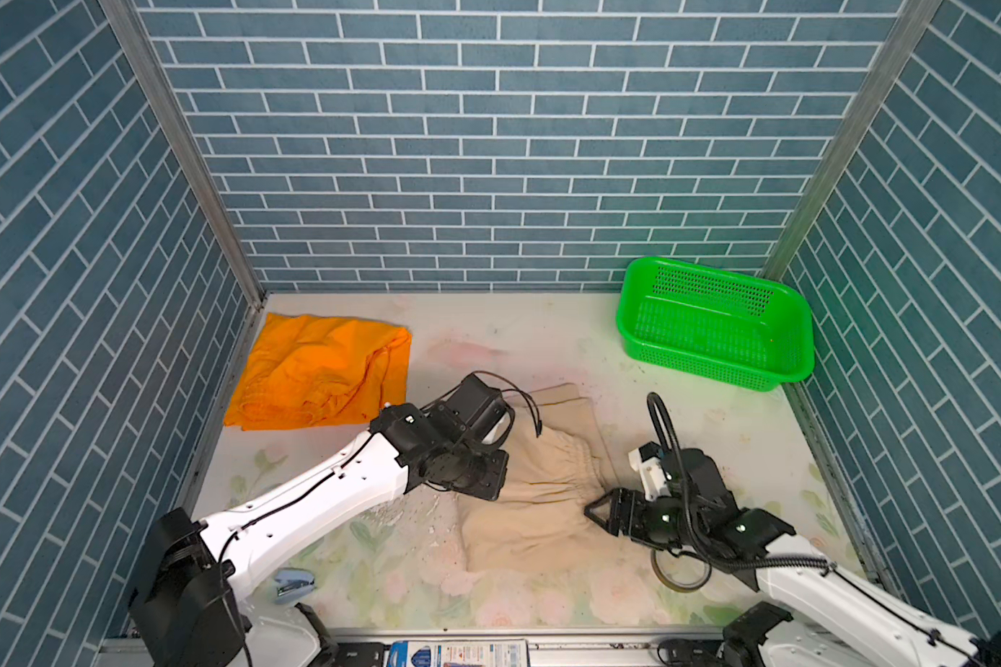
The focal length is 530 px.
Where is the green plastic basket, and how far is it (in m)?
(731, 329), 1.180 m
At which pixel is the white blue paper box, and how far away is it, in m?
(405, 660), 0.753 m
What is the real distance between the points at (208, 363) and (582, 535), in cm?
81.2
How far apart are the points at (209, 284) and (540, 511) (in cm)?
80.8
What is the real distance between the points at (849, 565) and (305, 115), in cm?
119.7
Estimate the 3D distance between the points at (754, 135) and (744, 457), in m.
0.599
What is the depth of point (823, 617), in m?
0.528
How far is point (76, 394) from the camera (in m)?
0.727
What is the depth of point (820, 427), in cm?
107.3
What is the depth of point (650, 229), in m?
1.152
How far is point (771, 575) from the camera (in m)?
0.569
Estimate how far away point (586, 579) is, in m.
0.837
